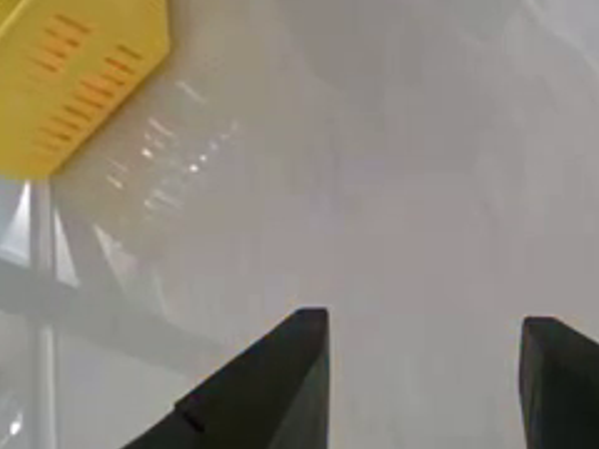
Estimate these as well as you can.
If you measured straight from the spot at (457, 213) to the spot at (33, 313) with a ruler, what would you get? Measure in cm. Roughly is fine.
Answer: 20 centimetres
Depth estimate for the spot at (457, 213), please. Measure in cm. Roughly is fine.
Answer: 18 centimetres
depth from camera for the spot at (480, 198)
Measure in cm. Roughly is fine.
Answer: 18 centimetres
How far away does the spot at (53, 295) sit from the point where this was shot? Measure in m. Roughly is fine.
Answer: 0.31 metres
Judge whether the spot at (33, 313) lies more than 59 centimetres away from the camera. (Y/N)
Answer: N
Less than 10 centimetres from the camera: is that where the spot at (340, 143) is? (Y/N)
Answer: N
